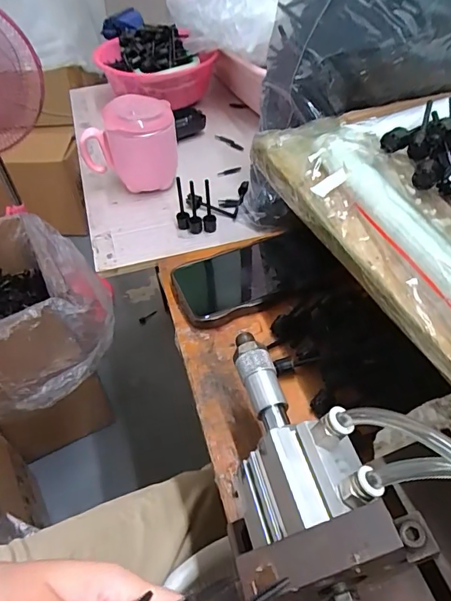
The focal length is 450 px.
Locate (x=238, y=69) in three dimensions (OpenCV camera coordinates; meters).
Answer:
(0.020, -0.370, 0.714)

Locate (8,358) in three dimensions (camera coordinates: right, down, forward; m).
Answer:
(-0.390, 0.105, 0.800)

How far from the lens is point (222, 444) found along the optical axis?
33.2 centimetres

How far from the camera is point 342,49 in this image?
374 mm

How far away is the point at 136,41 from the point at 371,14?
16.63 inches

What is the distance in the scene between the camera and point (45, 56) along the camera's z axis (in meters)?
1.362

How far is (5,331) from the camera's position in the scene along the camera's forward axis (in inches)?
30.33

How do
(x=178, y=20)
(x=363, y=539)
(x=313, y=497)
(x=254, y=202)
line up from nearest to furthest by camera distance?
(x=363, y=539), (x=313, y=497), (x=254, y=202), (x=178, y=20)

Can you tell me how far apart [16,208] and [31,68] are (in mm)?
345

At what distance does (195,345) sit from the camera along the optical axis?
15.61 inches

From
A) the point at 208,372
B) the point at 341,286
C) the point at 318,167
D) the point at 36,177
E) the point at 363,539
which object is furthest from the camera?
the point at 36,177

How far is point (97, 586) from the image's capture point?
181 mm

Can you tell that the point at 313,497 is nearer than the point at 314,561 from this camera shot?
No

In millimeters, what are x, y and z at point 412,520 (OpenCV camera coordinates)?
(94, 111, 227)

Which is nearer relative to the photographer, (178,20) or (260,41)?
(260,41)

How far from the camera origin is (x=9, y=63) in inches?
35.80

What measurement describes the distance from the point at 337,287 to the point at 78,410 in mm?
847

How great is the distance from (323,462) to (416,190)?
178 mm

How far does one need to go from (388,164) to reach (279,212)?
0.603 feet

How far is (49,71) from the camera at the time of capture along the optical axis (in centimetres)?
143.1

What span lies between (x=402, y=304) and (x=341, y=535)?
0.382ft

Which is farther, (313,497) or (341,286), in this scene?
(341,286)

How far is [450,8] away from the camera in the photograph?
0.349m
